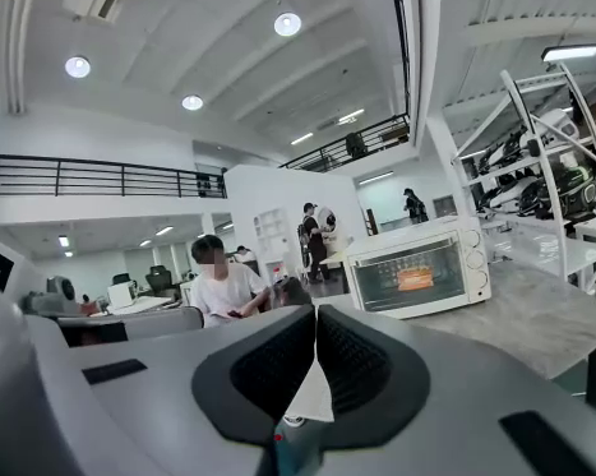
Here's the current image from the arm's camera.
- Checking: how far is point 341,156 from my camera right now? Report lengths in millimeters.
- Approx. 5173 mm.
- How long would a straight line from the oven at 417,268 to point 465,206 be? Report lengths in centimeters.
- Approx. 262.4 cm.
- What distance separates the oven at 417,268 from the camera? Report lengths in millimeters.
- Approx. 505 mm.
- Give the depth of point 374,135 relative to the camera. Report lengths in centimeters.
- Approx. 473.0 cm.
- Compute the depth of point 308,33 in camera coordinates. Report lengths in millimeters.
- Approx. 2837 mm.
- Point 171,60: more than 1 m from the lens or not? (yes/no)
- Yes.
